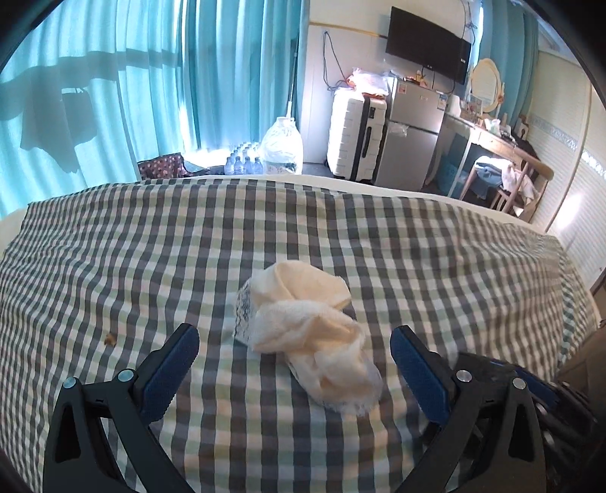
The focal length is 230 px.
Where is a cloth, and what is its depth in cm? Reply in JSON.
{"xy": [289, 307], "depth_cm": 10.6}
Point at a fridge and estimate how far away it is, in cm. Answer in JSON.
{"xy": [415, 108], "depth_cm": 107.8}
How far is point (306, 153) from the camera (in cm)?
171.0
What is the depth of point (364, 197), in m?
0.208
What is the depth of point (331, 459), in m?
0.095
